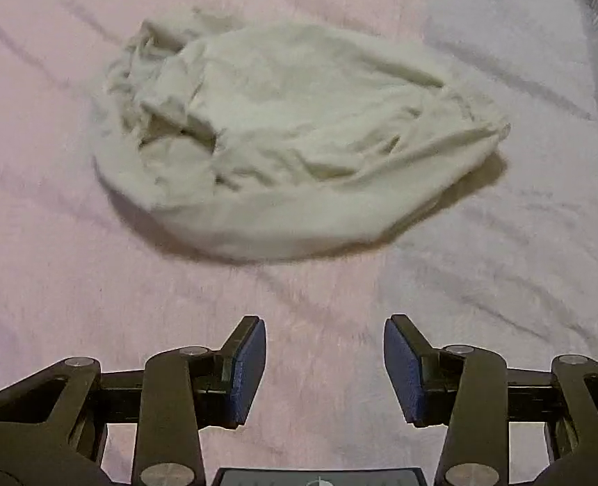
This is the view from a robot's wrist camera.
[request] Is point (311,115) more than 30 in from where the picture was taken? True or false?
[reply] false
[request] Is point (131,224) more than 11 in from where the picture was taken? True or false?
[reply] true
[request] Is point (156,6) more than 20 in from where the picture was taken? True or false?
[reply] true
[request] Is point (455,215) more than 10 in from where the picture was taken? True or false?
[reply] true
[request] Is point (293,20) more than 56 in from where the picture was taken? True or false?
[reply] false
[request] Is point (530,156) more than 30 in from where the picture was taken? True or false?
[reply] false
[request] What distance separates point (455,215) from point (530,156)?
[reply] roughly 4.2 in
[request] What's the depth of point (386,81) in this frame?
[reply] roughly 21.0 in
